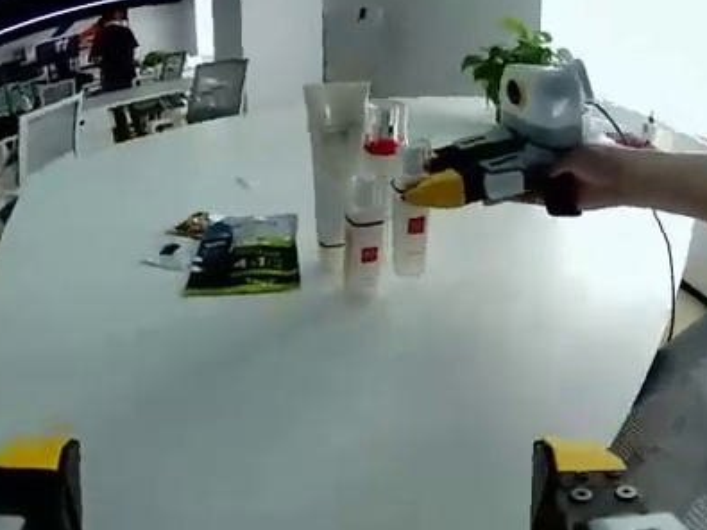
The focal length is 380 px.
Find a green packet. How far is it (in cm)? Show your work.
Position in the image: (249, 253)
Opposite edges: (196, 257), (298, 253)
Size in the image = √((298 - 196)² + (257 - 253)²) = 102 px
Actual size ≈ 11.6 cm
Distance = focal length · actual size / size in the image = 380 · 11.6 / 102 = 43.2 cm
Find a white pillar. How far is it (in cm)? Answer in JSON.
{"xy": [260, 8], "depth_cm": 230.7}
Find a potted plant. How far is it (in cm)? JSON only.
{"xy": [536, 43], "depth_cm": 82.1}
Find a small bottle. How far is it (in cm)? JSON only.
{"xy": [367, 203], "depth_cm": 29.2}
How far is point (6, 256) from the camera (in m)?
0.46
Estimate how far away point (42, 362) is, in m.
0.29
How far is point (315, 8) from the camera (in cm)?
249.0
